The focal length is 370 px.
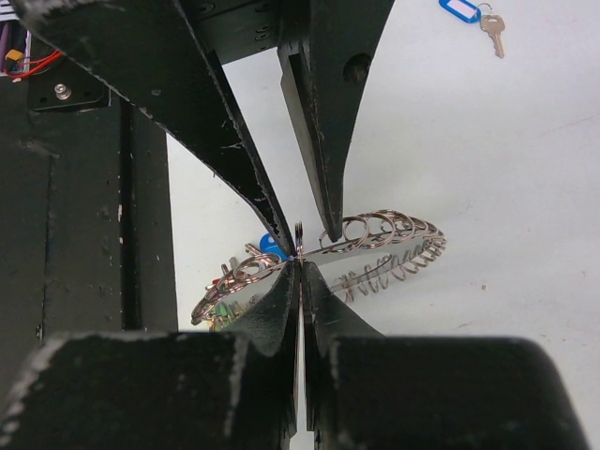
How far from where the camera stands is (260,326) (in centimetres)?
8.2

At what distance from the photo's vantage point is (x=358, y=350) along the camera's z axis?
3.4cm

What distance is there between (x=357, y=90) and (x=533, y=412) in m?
0.092

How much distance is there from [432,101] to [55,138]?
0.350 meters

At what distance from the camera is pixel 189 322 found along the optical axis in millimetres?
287

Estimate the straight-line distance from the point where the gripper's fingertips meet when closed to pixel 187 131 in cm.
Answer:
7.3

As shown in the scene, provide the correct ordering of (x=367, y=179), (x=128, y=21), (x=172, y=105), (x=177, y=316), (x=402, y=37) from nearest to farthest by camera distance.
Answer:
1. (x=128, y=21)
2. (x=172, y=105)
3. (x=177, y=316)
4. (x=367, y=179)
5. (x=402, y=37)

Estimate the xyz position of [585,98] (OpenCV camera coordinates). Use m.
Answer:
(0.273, -0.125, 0.352)

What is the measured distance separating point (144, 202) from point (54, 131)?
10.9cm

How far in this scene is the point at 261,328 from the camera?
80 millimetres

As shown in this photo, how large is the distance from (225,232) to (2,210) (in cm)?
18.9

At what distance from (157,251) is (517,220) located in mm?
307

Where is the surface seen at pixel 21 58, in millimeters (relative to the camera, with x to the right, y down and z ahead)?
(-274, -163, 351)

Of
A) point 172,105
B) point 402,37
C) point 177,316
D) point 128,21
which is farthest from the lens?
point 402,37

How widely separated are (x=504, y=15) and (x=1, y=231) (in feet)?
1.707

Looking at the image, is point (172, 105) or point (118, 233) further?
point (118, 233)

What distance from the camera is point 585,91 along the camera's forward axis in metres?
0.354

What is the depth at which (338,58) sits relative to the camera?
94 mm

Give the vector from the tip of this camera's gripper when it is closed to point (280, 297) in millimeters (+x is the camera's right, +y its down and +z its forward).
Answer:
(-5, 3, -48)

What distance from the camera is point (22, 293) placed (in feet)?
0.939

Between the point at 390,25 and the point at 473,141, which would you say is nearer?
the point at 473,141

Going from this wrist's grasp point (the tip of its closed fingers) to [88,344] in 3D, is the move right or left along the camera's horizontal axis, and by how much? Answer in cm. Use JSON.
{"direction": "left", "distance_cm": 1.9}

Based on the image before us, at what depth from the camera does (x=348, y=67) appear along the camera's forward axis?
0.321 feet

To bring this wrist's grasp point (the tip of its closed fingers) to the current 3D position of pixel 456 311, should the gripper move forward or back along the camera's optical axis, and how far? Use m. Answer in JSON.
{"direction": "forward", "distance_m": 0.141}

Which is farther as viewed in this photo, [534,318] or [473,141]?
[473,141]

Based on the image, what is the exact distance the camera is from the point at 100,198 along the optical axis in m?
0.311

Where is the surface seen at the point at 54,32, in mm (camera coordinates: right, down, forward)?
(-44, -34, 63)
